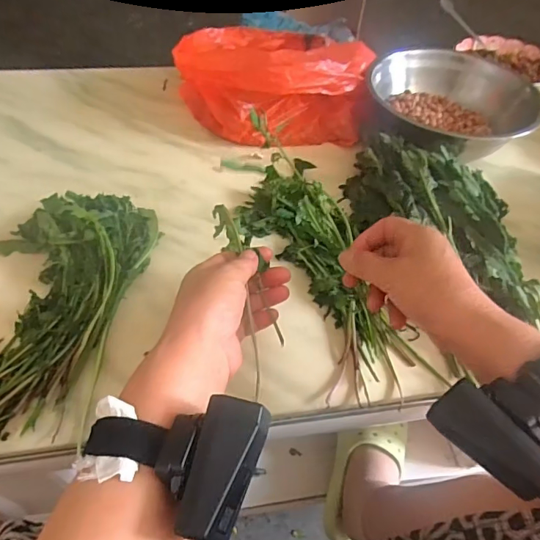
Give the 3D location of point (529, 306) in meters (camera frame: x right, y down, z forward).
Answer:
(0.253, 0.035, 0.429)

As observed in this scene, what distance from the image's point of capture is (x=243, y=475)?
0.228 meters

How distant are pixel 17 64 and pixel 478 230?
1969 mm

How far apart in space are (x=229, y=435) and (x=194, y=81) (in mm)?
542

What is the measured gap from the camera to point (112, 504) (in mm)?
216

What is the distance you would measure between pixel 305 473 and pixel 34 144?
64.3 cm

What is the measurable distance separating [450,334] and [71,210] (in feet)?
1.262

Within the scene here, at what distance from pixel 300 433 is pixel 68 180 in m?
0.431

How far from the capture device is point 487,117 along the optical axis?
0.680 m

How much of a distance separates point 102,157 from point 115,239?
192 millimetres

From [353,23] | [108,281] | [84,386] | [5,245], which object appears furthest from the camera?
[353,23]

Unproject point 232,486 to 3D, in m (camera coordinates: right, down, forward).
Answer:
(-0.019, 0.109, 0.220)

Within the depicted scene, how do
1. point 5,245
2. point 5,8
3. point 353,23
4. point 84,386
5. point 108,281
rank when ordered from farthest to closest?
point 5,8 > point 353,23 > point 5,245 > point 108,281 > point 84,386

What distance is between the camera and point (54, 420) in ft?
1.235

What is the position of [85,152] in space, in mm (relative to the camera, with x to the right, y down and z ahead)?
(-255, -163, 607)

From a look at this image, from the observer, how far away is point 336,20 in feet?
4.342

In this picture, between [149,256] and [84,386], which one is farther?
[149,256]

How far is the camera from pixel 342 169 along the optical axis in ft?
1.975

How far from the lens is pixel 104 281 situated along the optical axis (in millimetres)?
439

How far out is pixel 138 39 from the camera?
1970 millimetres

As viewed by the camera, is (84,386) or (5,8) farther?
(5,8)

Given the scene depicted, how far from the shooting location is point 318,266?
47.8 centimetres

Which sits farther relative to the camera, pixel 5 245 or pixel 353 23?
pixel 353 23
